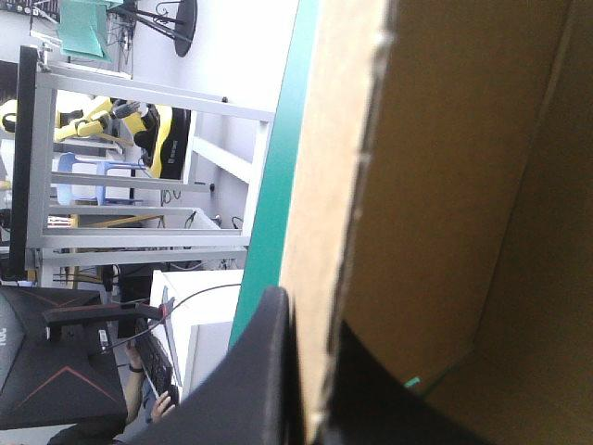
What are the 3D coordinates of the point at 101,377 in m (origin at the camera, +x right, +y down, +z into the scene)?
(-0.572, 0.533, 1.383)

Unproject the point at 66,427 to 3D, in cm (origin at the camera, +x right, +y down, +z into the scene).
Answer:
(-60.9, 61.4, 124.4)

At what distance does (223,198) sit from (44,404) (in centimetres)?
164.4

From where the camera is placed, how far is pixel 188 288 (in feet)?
5.279

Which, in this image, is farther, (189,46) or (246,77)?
(189,46)

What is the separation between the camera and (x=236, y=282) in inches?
69.88

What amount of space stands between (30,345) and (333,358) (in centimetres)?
160.2

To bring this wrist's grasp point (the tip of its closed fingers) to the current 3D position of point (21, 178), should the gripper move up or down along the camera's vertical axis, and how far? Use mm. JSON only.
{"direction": "up", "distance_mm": 103}

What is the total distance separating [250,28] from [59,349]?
1.911 meters

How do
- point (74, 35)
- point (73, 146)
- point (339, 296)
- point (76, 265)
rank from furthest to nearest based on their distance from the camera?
1. point (73, 146)
2. point (74, 35)
3. point (76, 265)
4. point (339, 296)

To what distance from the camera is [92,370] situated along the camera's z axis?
1.397m

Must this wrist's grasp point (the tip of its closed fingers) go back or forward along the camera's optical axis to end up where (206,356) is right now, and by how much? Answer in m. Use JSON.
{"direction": "forward", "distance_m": 1.296}

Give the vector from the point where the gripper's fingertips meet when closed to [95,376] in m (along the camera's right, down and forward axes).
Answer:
(-0.589, 0.498, 1.260)

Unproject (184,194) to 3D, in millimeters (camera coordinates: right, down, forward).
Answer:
(-776, -38, 3287)

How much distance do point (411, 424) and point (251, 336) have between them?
0.037 metres

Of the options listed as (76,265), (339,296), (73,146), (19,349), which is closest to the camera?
(339,296)

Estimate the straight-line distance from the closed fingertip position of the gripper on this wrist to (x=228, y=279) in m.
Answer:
1.708

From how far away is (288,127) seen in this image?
0.550 meters

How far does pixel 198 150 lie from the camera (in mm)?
2720

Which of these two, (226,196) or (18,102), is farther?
(226,196)

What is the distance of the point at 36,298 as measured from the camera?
5.292ft

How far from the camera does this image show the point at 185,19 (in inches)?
140.64

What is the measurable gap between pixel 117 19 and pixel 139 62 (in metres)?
0.609

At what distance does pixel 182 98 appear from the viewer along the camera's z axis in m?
1.783

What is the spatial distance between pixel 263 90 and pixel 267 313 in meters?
2.414

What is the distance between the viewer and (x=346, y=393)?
7.1cm

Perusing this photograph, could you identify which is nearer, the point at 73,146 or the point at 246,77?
the point at 246,77
